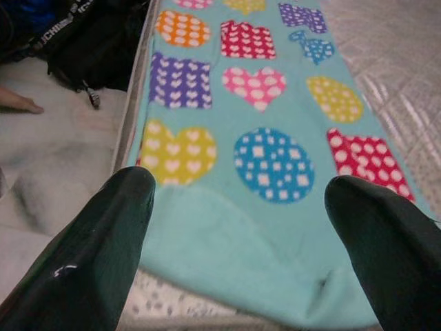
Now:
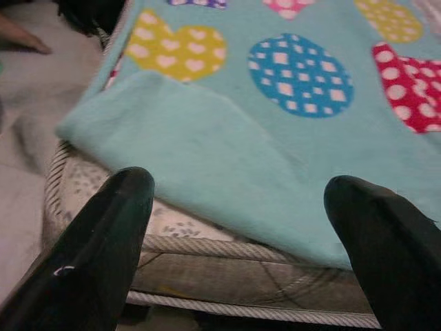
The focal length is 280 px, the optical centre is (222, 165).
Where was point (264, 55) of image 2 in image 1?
[245, 150]
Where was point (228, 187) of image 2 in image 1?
[229, 274]
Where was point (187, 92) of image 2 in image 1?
[191, 194]
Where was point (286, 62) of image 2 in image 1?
[262, 154]
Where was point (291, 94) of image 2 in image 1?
[268, 184]
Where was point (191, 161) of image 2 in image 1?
[202, 256]
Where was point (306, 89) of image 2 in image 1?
[279, 177]
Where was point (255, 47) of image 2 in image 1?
[238, 143]
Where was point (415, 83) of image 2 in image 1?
[358, 162]
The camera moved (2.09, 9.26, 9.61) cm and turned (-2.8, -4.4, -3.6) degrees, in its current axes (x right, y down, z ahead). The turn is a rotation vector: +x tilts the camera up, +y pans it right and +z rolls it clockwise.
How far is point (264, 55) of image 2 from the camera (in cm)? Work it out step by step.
Match in image 1: (245, 150)
Lens distortion: small
Without the rotation = (245, 150) rotated by (2.8, 4.4, 3.6) degrees = (268, 138)
Disparity in y = 138 − 55 = 83 px
Pixels from centre = 138 − 165 = -27 px
Depth = (focal length × move down − pixels from centre × move ahead) / disparity = (280 × 9.26 − (-27) × 9.61) / 83 = (2592.8 − (-259.47)) / 83 = 2852.27 / 83 = 34.4 cm
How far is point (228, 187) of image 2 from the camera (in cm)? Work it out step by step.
Match in image 1: (229, 274)
Lens distortion: small
Without the rotation = (229, 274) rotated by (2.8, 4.4, 3.6) degrees = (244, 260)
Disparity in y = 260 − 187 = 73 px
Pixels from centre = 260 − 165 = 95 px
Depth = (focal length × move down − pixels from centre × move ahead) / disparity = (280 × 9.26 − 95 × 9.61) / 73 = (2592.8 − 912.95) / 73 = 1679.85 / 73 = 23.0 cm
